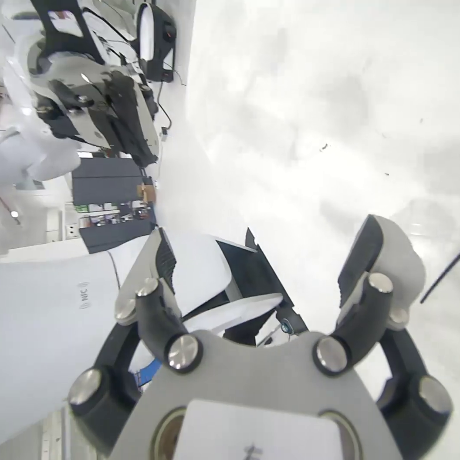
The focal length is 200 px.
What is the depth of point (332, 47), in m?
0.203
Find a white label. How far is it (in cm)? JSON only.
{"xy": [216, 430], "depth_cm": 4.7}
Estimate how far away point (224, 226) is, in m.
1.998
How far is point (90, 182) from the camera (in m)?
3.936
